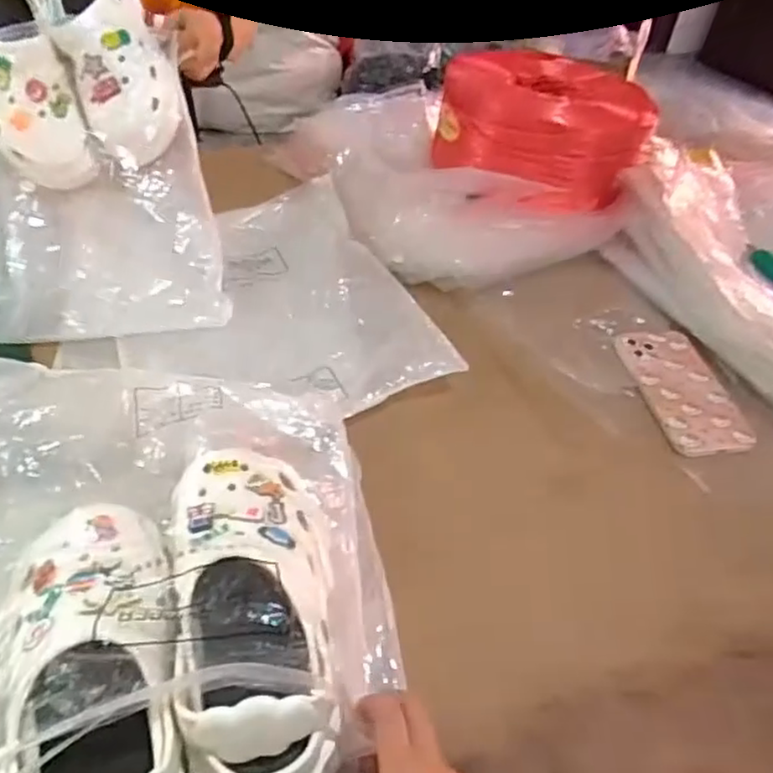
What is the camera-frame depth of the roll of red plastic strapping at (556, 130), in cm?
91.8
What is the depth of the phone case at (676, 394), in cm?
67.5
